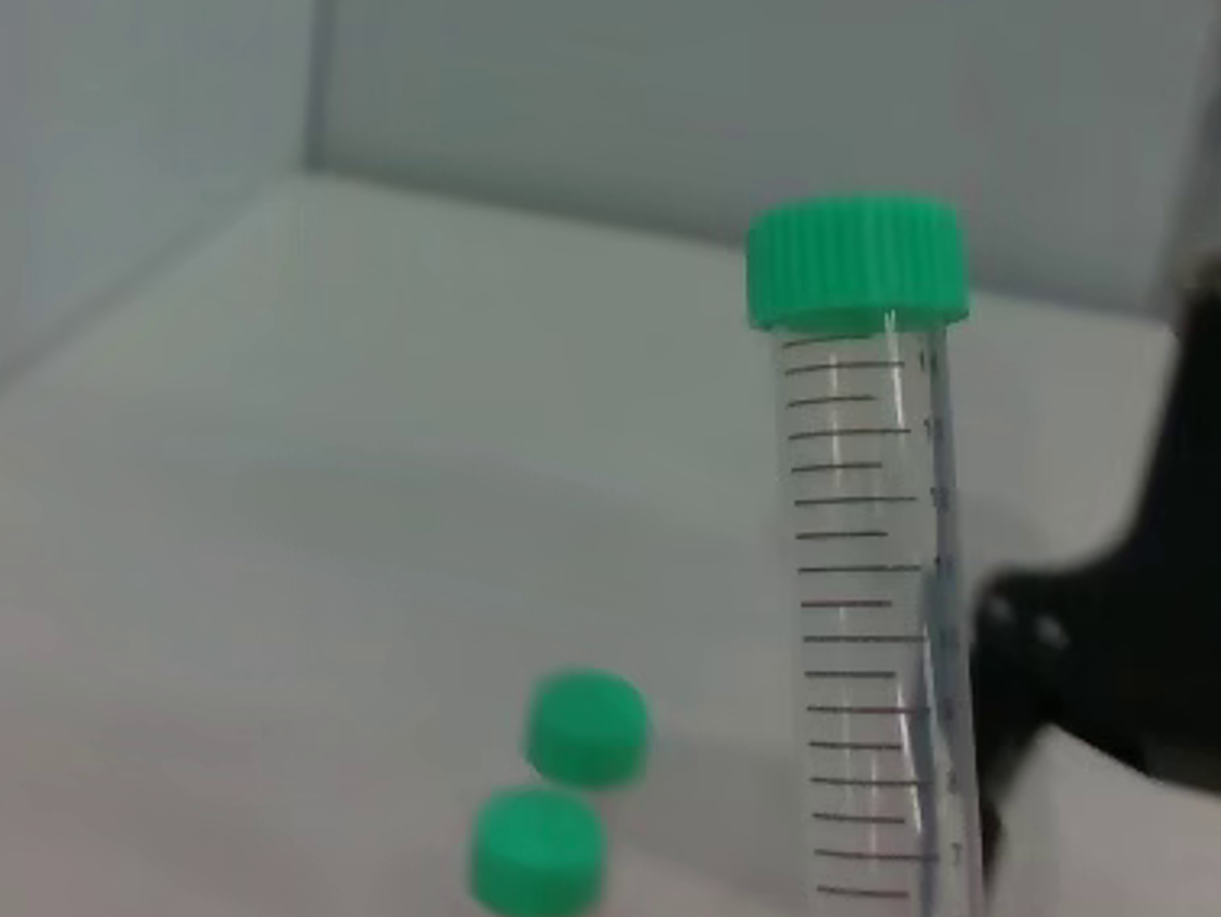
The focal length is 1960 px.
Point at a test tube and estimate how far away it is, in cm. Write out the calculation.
Position in the image: (537, 857)
Endpoints: (469, 870), (605, 870)
Size in pixels = 605 - 469 = 136 px
Real size ~ 2.0 cm
Distance = focal length * real size / size in pixels = 1960 * 2.0 / 136 = 28.8 cm
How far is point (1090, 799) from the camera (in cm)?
51.5
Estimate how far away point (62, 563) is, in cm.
57.1
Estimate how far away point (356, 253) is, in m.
0.812
